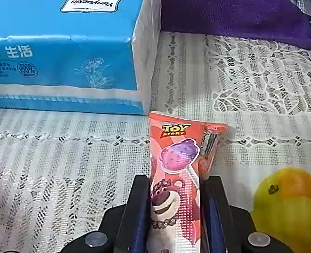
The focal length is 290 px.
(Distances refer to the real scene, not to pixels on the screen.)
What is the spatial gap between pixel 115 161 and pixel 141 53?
0.174 ft

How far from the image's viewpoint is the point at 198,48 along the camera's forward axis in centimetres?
18.9

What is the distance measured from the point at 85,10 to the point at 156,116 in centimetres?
6.0

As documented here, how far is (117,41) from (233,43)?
108mm

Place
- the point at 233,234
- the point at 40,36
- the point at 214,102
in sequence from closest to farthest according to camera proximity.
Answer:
the point at 233,234 → the point at 40,36 → the point at 214,102

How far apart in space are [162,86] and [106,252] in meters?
0.112

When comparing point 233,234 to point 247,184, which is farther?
point 247,184

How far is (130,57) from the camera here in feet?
0.385

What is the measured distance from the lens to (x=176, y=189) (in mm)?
102

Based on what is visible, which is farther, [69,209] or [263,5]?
[263,5]

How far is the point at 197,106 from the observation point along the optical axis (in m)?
0.157

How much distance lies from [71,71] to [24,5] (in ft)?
0.150

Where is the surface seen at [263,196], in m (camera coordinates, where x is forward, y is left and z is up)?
(0.123, -0.049, -0.033)

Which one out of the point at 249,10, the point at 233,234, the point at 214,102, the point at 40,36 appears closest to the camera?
the point at 233,234

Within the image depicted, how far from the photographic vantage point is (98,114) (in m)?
0.157

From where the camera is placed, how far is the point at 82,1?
12.3 cm

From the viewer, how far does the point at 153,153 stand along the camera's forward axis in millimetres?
118

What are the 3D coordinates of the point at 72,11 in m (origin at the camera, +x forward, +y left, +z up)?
(0.120, 0.038, 0.052)

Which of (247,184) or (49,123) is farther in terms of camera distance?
(49,123)

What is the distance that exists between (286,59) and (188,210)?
0.138 meters

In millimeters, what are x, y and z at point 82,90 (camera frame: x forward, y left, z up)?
(139, 36, 17)

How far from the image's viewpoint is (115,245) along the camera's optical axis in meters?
0.075

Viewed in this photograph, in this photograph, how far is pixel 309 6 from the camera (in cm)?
18.9
